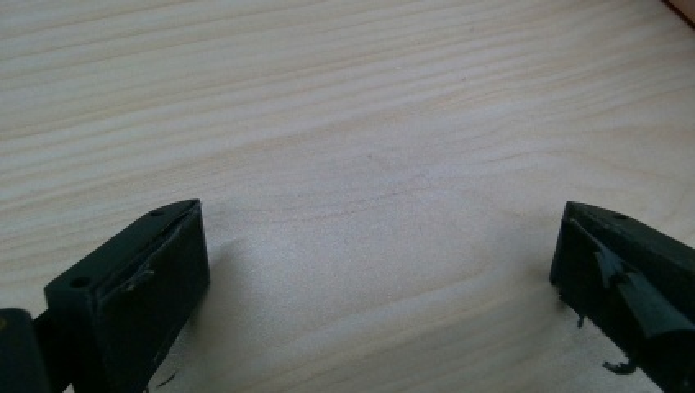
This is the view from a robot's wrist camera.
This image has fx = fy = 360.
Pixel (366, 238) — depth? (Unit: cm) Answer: 10.2 cm, roughly.
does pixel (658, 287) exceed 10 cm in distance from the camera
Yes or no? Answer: no
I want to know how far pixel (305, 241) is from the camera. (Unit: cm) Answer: Roughly 10.2 cm.
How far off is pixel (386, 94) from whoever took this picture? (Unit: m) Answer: Pixel (386, 94) sits about 0.126 m away.
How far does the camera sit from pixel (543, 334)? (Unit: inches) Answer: Estimated at 3.6 in.
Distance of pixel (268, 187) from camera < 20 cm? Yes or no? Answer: yes
